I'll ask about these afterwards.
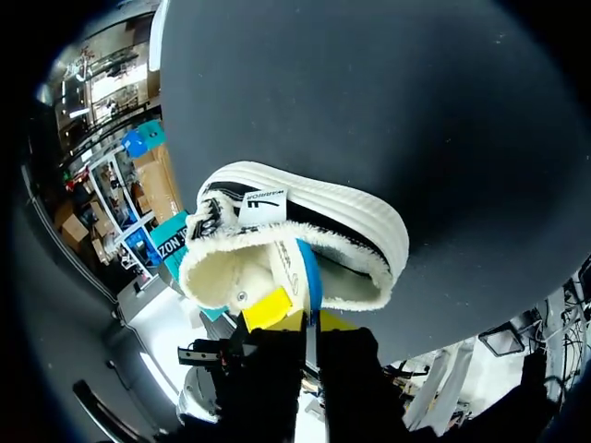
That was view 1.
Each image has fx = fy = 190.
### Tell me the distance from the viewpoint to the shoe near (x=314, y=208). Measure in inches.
4.6 inches

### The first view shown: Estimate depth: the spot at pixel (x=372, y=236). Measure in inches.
4.0 inches

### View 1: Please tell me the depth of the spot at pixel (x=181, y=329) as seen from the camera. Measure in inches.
105.2 inches

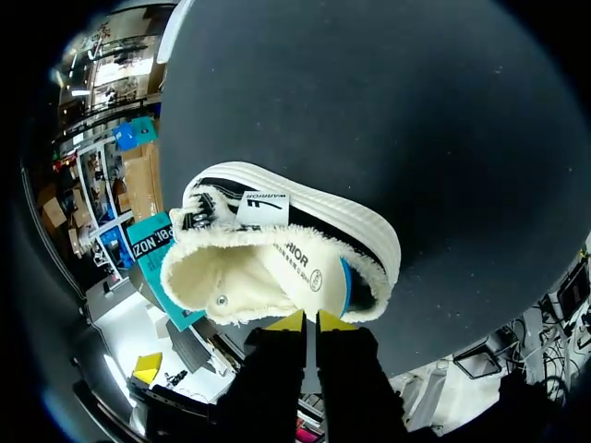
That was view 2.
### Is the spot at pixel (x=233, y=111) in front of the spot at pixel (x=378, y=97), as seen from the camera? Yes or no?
no

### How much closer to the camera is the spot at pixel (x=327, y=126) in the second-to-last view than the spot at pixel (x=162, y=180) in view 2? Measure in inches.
11.5 inches

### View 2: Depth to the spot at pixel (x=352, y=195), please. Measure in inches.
5.5 inches

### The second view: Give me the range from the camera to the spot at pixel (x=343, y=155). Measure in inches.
5.1 inches

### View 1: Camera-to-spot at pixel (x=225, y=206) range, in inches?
6.1 inches

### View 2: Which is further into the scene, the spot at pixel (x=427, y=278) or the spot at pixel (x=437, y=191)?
the spot at pixel (x=427, y=278)

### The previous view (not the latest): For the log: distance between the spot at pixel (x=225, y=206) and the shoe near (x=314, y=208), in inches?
3.3 inches

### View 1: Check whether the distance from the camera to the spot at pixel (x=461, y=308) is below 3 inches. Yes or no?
no

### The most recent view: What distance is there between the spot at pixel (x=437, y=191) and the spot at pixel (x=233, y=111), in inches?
8.2 inches

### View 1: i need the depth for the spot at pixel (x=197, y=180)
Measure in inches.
13.1 inches

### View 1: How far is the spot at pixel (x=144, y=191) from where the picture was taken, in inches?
24.6 inches

